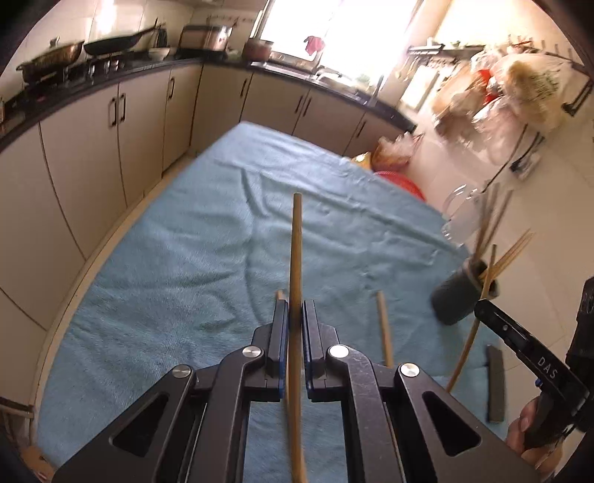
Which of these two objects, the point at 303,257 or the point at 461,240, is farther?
the point at 461,240

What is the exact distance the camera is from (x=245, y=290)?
228mm

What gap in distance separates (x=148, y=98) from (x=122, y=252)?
103.4 centimetres

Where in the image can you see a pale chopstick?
(296, 252)

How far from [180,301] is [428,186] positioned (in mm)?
1133

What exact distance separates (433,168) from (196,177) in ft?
3.575

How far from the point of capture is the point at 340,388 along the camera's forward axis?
0.218ft

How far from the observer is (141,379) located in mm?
133

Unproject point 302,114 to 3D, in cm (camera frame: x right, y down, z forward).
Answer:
(4.6, -83.4, 125.9)

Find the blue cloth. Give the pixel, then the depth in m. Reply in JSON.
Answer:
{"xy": [185, 259], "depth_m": 0.223}

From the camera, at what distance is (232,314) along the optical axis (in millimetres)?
207

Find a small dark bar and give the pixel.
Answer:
[496,382]

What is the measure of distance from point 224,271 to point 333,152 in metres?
1.399

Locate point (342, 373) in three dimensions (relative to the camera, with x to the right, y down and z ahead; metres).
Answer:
(0.017, 0.045, 0.071)

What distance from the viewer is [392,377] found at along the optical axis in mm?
67

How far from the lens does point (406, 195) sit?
1.819 ft

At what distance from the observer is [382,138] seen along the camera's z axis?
116.1 centimetres

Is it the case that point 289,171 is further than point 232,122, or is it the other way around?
point 232,122

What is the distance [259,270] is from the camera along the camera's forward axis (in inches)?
9.87
